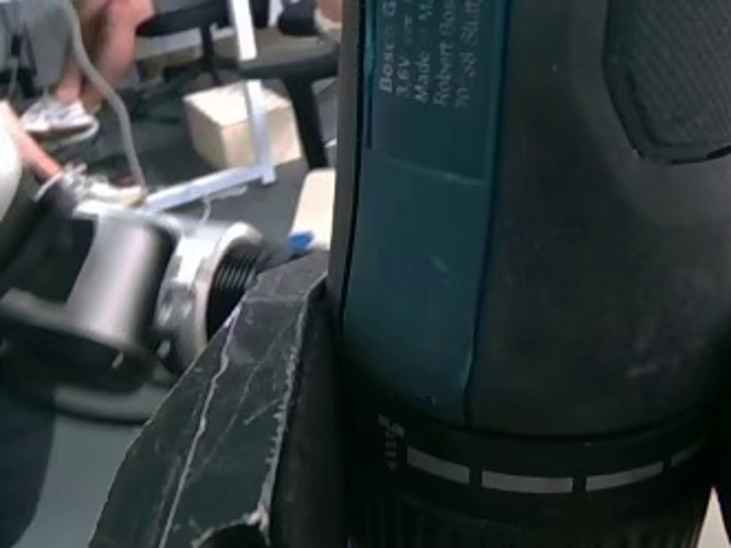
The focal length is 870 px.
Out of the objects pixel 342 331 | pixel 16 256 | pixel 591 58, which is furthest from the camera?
pixel 16 256

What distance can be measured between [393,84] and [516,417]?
0.029 metres

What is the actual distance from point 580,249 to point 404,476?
0.090 feet

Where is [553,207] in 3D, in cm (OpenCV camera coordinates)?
(1.4, -0.5, 6.4)

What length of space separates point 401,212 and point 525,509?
1.11 inches

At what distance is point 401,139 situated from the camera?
68 millimetres

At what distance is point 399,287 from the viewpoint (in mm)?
73

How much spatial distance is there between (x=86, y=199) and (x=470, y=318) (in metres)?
0.293

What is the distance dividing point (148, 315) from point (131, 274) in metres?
0.017

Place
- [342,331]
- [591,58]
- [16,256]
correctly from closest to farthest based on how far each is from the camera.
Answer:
1. [591,58]
2. [342,331]
3. [16,256]

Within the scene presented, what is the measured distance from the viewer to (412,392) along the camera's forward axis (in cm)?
7.5

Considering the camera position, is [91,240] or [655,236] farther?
[91,240]

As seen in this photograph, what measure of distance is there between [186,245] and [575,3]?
299mm

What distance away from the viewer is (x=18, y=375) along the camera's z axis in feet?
1.097

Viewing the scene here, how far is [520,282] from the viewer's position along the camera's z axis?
0.220 ft

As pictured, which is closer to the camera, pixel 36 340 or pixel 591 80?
pixel 591 80

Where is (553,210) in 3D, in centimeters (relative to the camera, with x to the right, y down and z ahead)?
(1.4, -0.5, 6.4)

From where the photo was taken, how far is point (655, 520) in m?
0.079

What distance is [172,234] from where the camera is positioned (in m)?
0.346

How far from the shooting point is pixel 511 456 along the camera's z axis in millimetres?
74

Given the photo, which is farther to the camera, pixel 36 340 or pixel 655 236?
pixel 36 340

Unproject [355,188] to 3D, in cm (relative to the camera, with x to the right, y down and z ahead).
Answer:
(-0.1, -0.7, 7.4)

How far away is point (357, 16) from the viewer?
68 millimetres
